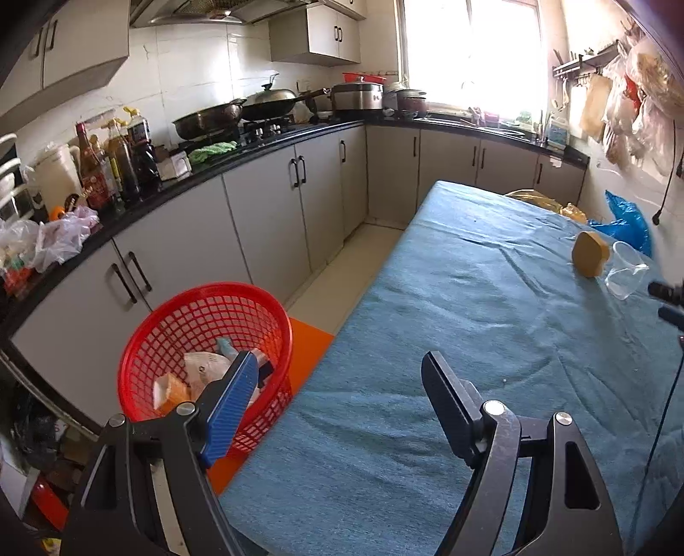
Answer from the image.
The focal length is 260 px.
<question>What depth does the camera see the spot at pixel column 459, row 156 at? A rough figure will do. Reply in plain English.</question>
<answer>The camera is 1.3 metres from the spot at pixel column 459, row 156.</answer>
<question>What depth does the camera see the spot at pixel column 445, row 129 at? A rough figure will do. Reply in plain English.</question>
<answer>The camera is 1.3 metres from the spot at pixel column 445, row 129.</answer>
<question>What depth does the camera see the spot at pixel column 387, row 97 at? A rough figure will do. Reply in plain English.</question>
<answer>The camera is 1.6 metres from the spot at pixel column 387, row 97.</answer>
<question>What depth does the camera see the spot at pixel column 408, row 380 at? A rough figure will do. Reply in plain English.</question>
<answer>The camera is 0.2 metres from the spot at pixel column 408, row 380.</answer>
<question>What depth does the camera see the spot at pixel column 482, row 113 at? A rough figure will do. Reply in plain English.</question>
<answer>The camera is 1.4 metres from the spot at pixel column 482, row 113.</answer>
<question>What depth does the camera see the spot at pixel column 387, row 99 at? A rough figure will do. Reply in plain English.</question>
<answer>The camera is 1.6 metres from the spot at pixel column 387, row 99.</answer>
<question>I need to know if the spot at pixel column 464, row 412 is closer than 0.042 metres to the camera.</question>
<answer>No</answer>
